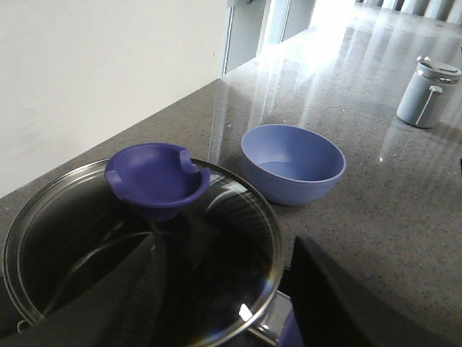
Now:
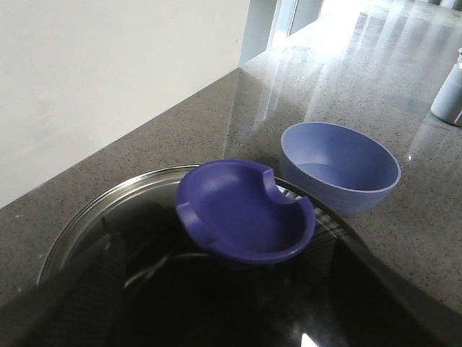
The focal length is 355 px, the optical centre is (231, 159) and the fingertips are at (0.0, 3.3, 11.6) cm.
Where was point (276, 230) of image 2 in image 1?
[182, 189]
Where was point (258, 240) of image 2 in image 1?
[165, 195]
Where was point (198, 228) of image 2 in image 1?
[120, 185]
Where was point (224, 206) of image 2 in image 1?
[146, 175]
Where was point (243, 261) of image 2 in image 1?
[148, 205]
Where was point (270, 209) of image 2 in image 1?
[182, 177]
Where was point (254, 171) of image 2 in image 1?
[172, 151]
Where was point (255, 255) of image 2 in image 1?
[159, 202]
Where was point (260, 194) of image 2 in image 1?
[177, 168]
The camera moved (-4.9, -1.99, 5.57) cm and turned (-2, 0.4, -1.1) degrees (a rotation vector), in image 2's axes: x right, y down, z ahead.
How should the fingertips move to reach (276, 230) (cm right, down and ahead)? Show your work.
Same point in image 1: (182, 189)
Lens distortion: small
Without the rotation = (182, 189) rotated by (2, -0.4, 1.1) degrees = (179, 176)
Shift in x = 179 - 276 = -97 px
Pixels from centre = 179 - 231 = -52 px
Depth = (focal length × move right - pixels from centre × move ahead) / shift = (355 × (-4.9) - (-52) × 5.57) / (-97) = (-1739.5 - (-289.64)) / (-97) = -1449.86 / (-97) = 14.9 cm
Right of the camera = (x - centre x) × depth / focal length = (276 - 231) × 14.9 / 355 = 1.9 cm
Down from the camera = (y - centre y) × depth / focal length = (230 - 159) × 14.9 / 355 = 3.0 cm
From the fingertips = (right, down, depth) - fingertips = (1.9, 3.0, 14.9) - (0.0, 3.3, 11.6) = (1.9, -0.3, 3.3) cm
Would the fingertips close on that exact spot? no
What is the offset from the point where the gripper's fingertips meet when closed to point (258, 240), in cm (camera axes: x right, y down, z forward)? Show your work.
Same point in image 1: (165, 195)
Lens distortion: small
Without the rotation = (165, 195) rotated by (2, -0.4, 1.1) degrees = (162, 181)
Shift in x = 162 - 258 = -96 px
Pixels from centre = 162 - 231 = -69 px
Depth = (focal length × move right - pixels from centre × move ahead) / shift = (355 × (-4.9) - (-69) × 5.57) / (-96) = (-1739.5 - (-384.33)) / (-96) = -1355.17 / (-96) = 14.1 cm
Right of the camera = (x - centre x) × depth / focal length = (258 - 231) × 14.1 / 355 = 1.1 cm
Down from the camera = (y - centre y) × depth / focal length = (240 - 159) × 14.1 / 355 = 3.2 cm
From the fingertips = (right, down, depth) - fingertips = (1.1, 3.2, 14.1) - (0.0, 3.3, 11.6) = (1.1, -0.1, 2.5) cm
Would the fingertips close on that exact spot? no
